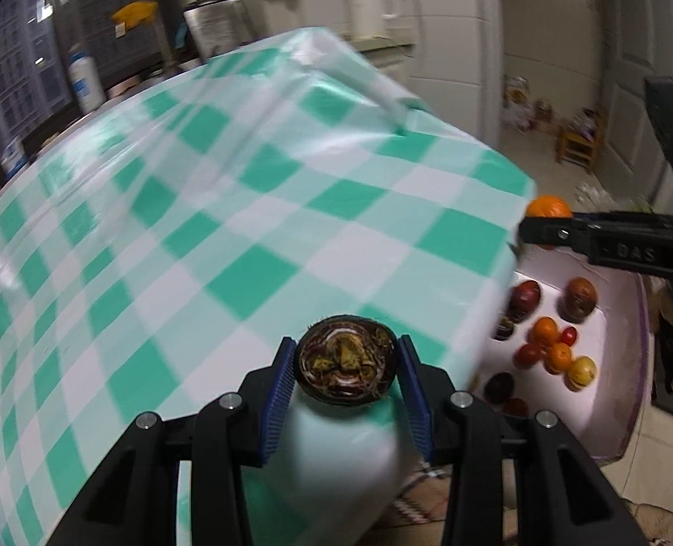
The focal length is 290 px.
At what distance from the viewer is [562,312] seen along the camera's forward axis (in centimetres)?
37.4

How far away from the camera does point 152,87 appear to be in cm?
39.2

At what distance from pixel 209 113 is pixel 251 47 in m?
0.16

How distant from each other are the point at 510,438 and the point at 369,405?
0.08 m

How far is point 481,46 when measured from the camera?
0.81 m

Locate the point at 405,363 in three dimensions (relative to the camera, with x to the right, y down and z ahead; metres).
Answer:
(0.024, 0.032, 0.099)

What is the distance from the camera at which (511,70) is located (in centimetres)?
184.7

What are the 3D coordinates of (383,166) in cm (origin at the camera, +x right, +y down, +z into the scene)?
(4.8, -11.1, 29.0)

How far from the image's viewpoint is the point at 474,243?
0.19 metres

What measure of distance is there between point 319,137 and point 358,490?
33.5 cm

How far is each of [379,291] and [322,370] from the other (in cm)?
8.6

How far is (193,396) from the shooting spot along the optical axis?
148 mm

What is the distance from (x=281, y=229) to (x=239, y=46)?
113.7cm

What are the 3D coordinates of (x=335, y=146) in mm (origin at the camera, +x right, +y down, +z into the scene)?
(-2, -146, 319)

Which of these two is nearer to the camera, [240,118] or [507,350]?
[240,118]

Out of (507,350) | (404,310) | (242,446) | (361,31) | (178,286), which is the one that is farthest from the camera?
(361,31)

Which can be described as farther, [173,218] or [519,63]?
[519,63]

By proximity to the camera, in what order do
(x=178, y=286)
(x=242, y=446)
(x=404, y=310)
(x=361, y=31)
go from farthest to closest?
(x=361, y=31) → (x=178, y=286) → (x=404, y=310) → (x=242, y=446)

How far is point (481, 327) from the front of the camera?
0.504 ft

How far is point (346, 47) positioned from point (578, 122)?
7.026 feet

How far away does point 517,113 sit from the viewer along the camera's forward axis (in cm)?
198.6

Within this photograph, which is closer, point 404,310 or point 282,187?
point 404,310

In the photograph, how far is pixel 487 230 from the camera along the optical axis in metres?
0.20
